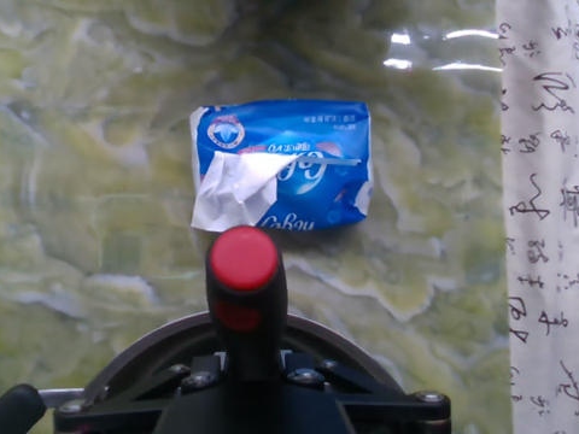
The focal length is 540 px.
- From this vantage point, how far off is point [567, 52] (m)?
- It's roughly 0.483 metres from the lens.
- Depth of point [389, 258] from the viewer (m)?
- Estimated at 0.478 metres.
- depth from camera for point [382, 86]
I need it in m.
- The depth is 0.489 metres.
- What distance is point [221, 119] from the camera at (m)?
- The camera is 0.442 metres from point [221, 119].
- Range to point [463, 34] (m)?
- Looks like 0.501 metres.
